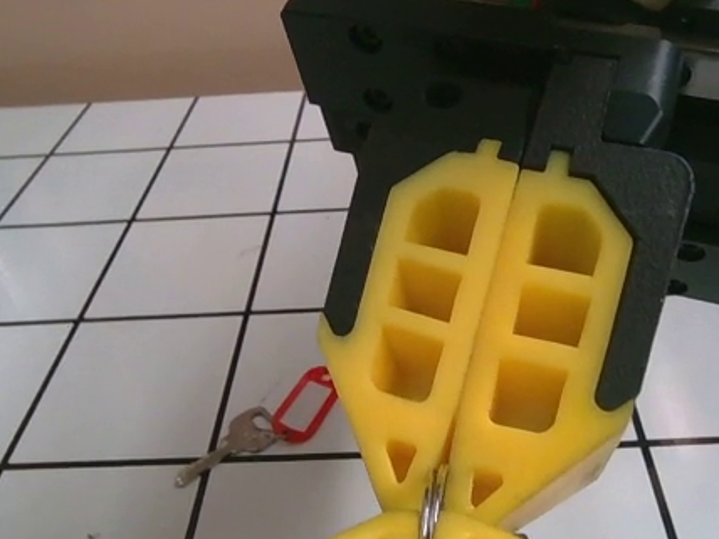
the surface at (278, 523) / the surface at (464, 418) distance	20.9 cm.
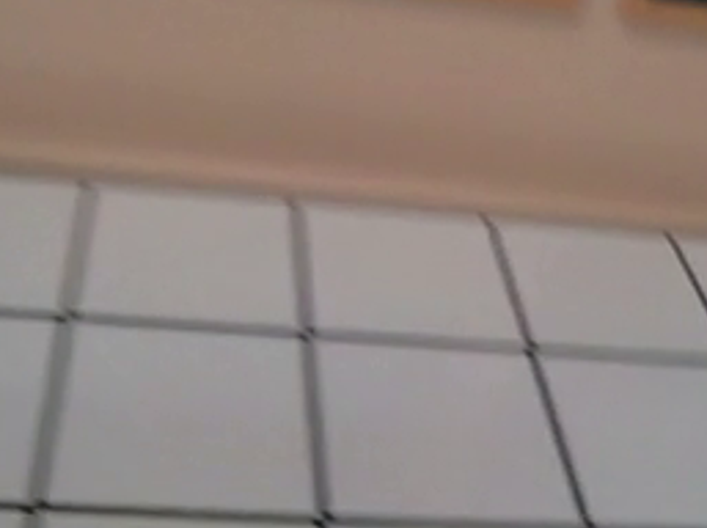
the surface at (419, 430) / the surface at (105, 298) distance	14.4 cm.
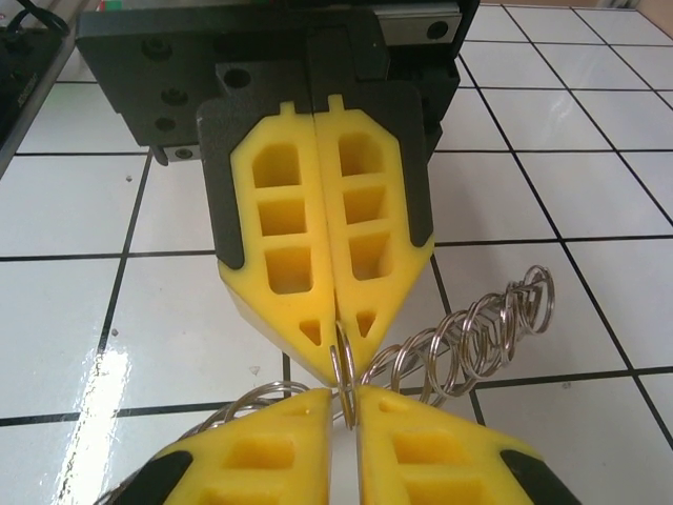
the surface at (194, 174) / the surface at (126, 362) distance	14.9 cm.
